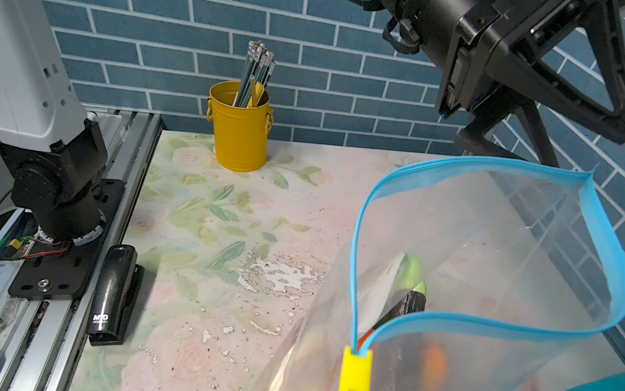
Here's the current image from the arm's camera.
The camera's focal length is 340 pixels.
distance camera to the point at 162,182 (inches) = 23
estimated depth of the point at 376,141 (inches) = 32
the point at 30,370 z distance from camera (inches) = 14
the point at 320,167 distance from viewpoint (inches) = 27
camera depth of the point at 169,150 (inches) = 26
